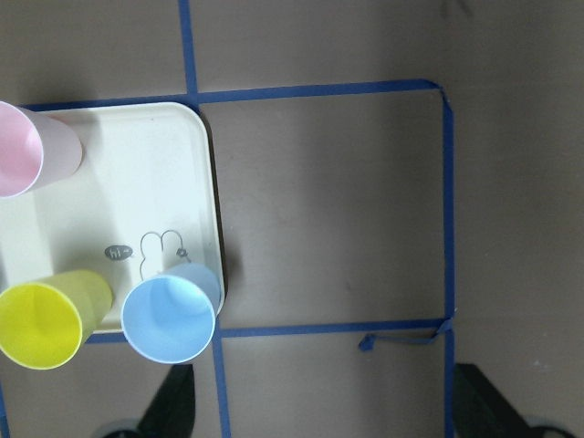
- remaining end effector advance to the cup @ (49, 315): 9.1 inches
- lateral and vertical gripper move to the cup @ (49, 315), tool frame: left 9.7 inches / down 2.3 inches
